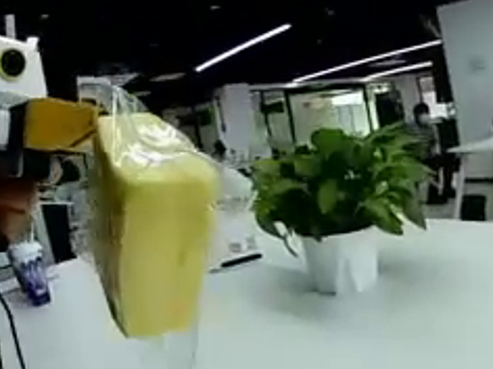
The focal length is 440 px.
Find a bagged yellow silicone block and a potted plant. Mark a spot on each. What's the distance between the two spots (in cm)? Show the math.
Bagged yellow silicone block: pixel (151, 188), depth: about 15.5 cm
Potted plant: pixel (341, 188), depth: about 78.0 cm
Offset in the image plane: about 18.2 cm
Depth offset = 78.0 - 15.5 = 62.5 cm
Straight-line distance = sqrt(offset in the image plane^2 + depth offset^2) = sqrt(18.2^2 + 62.5^2) = 65.1 cm
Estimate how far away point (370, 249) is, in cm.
85.8
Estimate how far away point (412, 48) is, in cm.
530.3
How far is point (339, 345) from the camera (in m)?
0.673
